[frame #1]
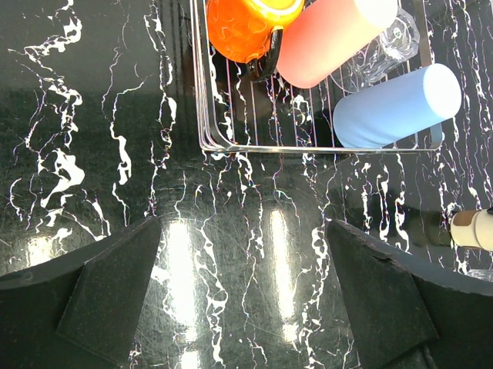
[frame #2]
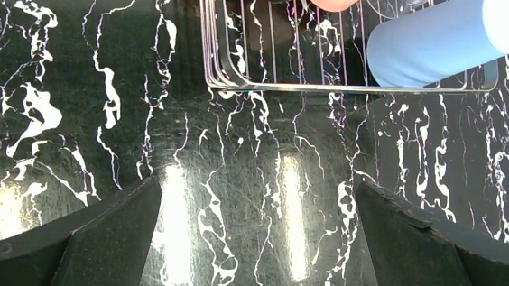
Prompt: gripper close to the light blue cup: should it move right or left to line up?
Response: Right.

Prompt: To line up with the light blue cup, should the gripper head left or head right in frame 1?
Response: Right.

